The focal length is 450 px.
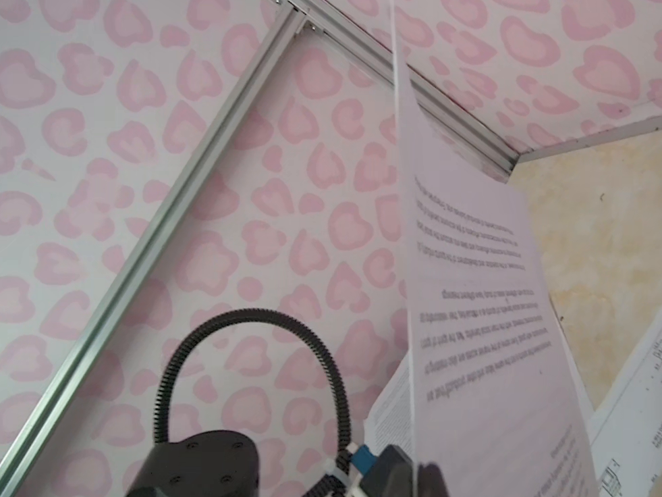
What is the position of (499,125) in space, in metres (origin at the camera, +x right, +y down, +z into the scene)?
(0.264, -0.180, 0.666)

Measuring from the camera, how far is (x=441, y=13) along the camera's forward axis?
0.52 m

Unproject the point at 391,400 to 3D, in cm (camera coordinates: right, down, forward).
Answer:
(9.2, 20.3, 65.4)

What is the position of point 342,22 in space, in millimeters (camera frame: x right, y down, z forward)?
(21, -311, 665)

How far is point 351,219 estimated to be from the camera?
0.72 meters

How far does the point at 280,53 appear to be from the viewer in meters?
0.66

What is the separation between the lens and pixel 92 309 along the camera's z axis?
0.69 m

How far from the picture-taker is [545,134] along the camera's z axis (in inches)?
23.54

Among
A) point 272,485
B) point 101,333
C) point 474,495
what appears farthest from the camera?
point 272,485

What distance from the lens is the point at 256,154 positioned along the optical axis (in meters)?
0.70

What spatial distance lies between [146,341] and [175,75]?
35.2 centimetres

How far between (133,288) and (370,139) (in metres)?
0.39

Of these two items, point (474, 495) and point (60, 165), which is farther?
point (60, 165)

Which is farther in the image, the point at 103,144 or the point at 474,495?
the point at 103,144

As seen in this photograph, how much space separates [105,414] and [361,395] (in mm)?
357

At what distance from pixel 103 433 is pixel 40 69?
465 mm

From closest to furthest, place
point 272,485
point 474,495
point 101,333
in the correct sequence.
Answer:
point 474,495
point 101,333
point 272,485

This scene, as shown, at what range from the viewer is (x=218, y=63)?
0.69 m

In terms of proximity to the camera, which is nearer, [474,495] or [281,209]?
[474,495]

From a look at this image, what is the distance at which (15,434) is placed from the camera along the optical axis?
0.69m

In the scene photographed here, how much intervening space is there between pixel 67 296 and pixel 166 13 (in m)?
0.39

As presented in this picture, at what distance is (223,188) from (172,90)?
142 millimetres

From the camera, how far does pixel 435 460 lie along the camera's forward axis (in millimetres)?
93
